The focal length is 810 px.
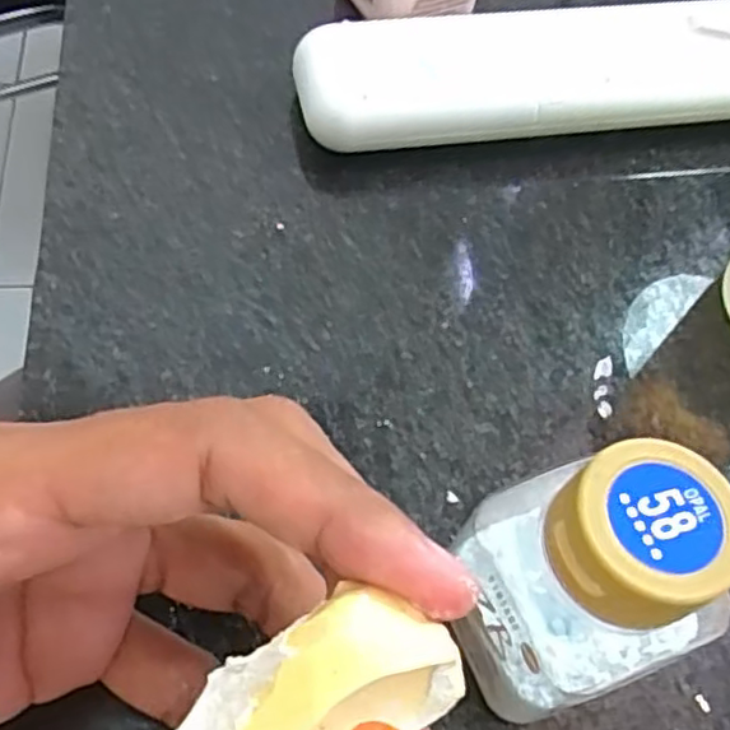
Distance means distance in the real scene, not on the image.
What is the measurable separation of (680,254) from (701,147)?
0.048 metres

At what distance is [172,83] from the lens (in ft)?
0.892

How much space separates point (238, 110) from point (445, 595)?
20.0 centimetres

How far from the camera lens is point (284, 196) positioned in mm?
253

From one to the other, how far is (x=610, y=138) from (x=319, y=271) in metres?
0.115

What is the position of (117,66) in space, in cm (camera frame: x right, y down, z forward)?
(-8.4, -10.1, 27.3)

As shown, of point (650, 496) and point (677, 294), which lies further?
point (677, 294)

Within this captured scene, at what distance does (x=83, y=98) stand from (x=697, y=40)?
205 mm

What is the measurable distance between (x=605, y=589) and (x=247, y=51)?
0.225 m

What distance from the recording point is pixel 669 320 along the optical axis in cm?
24.7

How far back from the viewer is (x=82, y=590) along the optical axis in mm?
153

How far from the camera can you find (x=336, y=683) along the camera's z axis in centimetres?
10.8

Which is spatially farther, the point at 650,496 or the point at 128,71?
the point at 128,71

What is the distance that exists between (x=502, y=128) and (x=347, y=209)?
5.7cm

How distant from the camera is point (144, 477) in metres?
0.119

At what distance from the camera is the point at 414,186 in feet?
0.863

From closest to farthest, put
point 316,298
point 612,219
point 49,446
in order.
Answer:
point 49,446 < point 316,298 < point 612,219

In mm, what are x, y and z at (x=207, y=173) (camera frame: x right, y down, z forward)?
(-50, -60, 254)

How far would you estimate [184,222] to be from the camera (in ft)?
0.802

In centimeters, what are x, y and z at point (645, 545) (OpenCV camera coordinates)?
(4.5, 2.9, 13.3)

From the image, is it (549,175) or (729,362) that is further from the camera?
(549,175)

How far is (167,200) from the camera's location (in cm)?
24.7

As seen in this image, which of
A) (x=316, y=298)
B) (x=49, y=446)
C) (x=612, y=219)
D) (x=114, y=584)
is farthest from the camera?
(x=612, y=219)
